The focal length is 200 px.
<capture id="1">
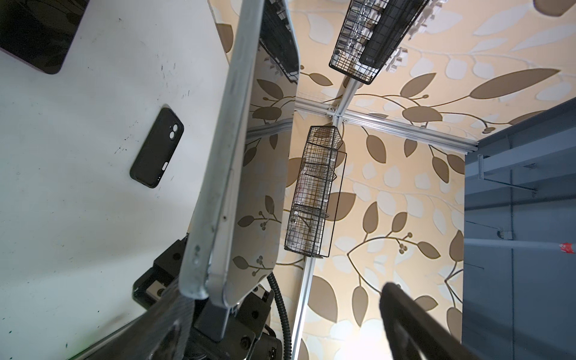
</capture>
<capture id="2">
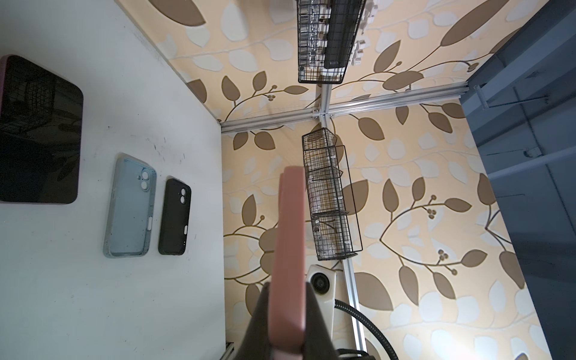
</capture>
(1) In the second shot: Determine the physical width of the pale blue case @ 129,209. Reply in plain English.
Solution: Somewhere near 2.9 in.
